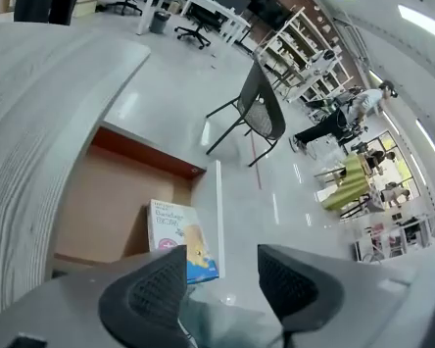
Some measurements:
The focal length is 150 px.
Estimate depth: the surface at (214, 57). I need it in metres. 2.09 m from the camera.
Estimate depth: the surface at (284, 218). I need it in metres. 1.34 m from the camera.
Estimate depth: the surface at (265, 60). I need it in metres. 3.43 m from the camera.
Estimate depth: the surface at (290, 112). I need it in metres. 2.90 m from the camera.
